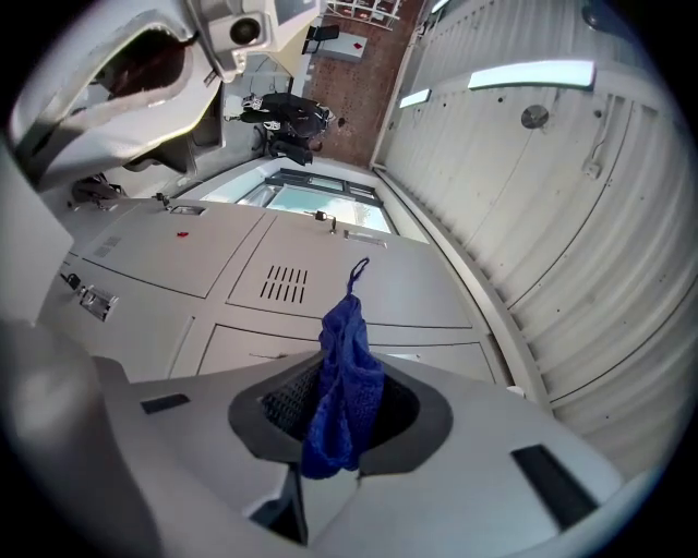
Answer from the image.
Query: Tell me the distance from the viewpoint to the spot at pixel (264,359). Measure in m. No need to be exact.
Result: It's about 0.16 meters away.
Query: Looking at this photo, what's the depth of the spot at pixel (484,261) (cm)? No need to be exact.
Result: It's 118 centimeters away.
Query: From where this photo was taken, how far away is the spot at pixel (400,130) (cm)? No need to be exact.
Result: Close to 281 centimeters.
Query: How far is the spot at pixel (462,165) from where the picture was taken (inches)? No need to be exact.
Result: About 55 inches from the camera.
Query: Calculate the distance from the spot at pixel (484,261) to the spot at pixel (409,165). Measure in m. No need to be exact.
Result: approx 2.29 meters
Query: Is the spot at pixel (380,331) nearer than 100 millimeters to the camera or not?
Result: No.
